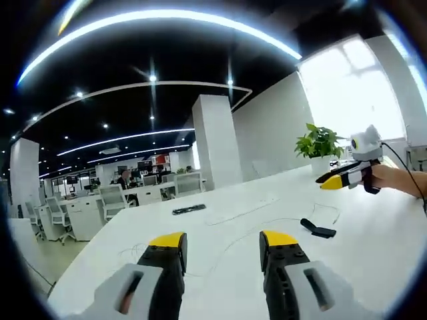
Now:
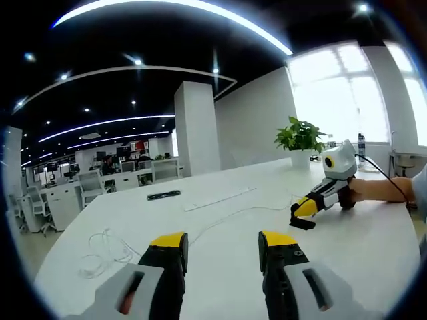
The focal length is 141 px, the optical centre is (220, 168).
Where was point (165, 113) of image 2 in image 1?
[184, 127]
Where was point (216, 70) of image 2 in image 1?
[230, 81]
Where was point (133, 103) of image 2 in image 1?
[152, 118]
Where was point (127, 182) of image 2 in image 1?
[150, 196]
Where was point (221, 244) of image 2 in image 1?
[246, 255]
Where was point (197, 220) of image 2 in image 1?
[223, 233]
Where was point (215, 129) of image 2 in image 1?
[235, 141]
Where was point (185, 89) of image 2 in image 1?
[202, 102]
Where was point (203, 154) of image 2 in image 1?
[225, 166]
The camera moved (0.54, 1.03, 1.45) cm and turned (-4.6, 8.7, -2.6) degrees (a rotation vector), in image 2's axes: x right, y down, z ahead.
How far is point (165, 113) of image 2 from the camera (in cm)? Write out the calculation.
Same point in image 1: (184, 127)
Lens distortion: too large to triangulate
Depth by eye ≈ 429.0 cm
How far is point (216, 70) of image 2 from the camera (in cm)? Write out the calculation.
Same point in image 1: (230, 81)
Lens distortion: too large to triangulate
Depth by eye ≈ 244.3 cm
